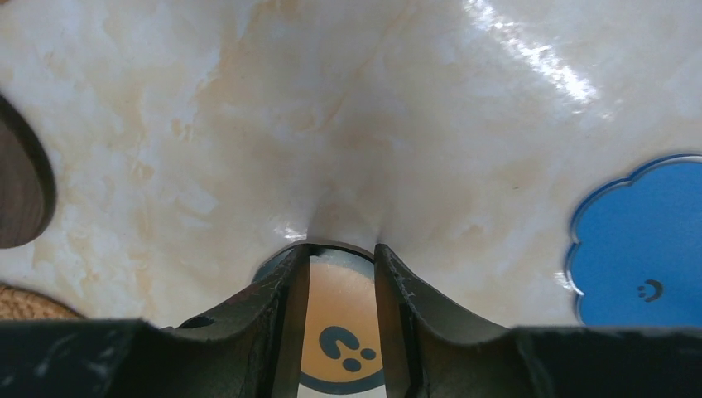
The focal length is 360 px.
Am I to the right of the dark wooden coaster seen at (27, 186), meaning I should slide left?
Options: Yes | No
Yes
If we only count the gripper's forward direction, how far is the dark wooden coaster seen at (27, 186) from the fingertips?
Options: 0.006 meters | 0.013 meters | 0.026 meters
0.026 meters
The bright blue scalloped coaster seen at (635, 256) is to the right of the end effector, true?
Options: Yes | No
Yes
